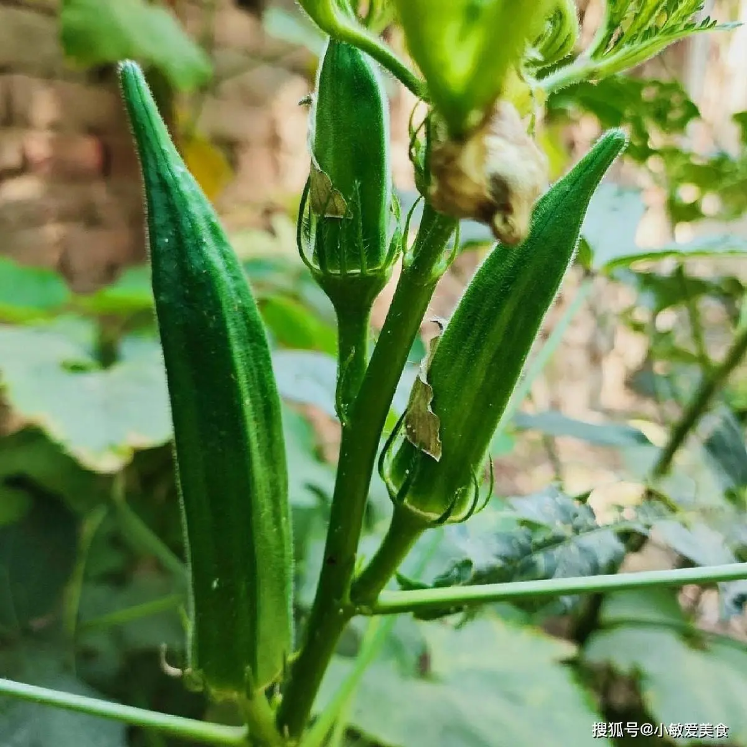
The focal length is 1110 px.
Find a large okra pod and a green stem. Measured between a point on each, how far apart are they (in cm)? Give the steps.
Large okra pod: pixel (217, 424), depth ~ 22.5 cm
Green stem: pixel (360, 470), depth ~ 21.1 cm
Gap across the image ~ 3.0 cm
Depth gap = 22.5 - 21.1 = 1.4 cm
Straight-line distance = sqrt(gap across the image**2 + depth gap**2) = sqrt(3.0**2 + 1.4**2) = 3.3 cm
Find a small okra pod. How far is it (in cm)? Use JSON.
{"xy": [488, 351], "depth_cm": 21.2}
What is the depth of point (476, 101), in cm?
15.5
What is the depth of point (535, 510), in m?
0.266
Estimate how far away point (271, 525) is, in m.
0.235
